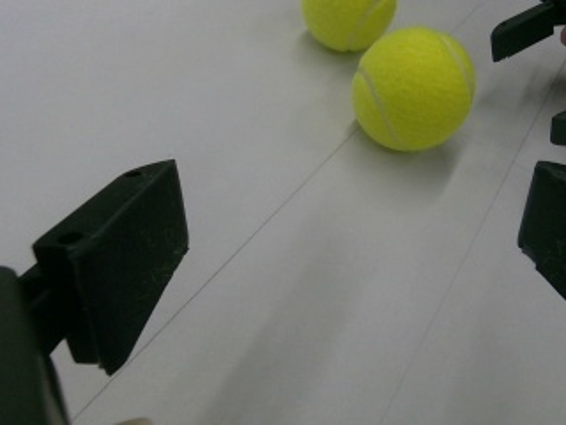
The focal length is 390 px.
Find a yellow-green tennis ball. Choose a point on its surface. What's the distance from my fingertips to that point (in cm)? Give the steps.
Where the fingertips would meet: at (345, 195), depth ≈ 10.8 cm
Yellow-green tennis ball: at (345, 22), depth ≈ 24.6 cm
Ahead = object depth - fingertip depth = 24.6 - 10.8 = 13.8 cm
Right of the fingertips ≈ 0.6 cm
Down from the fingertips ≈ -11.8 cm
Distance = √(ahead² + right² + down²) = √(13.8² + 0.6² + (-11.8)²) = 18.2 cm
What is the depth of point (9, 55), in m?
0.228
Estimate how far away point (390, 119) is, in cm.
19.8
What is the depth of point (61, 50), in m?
0.238
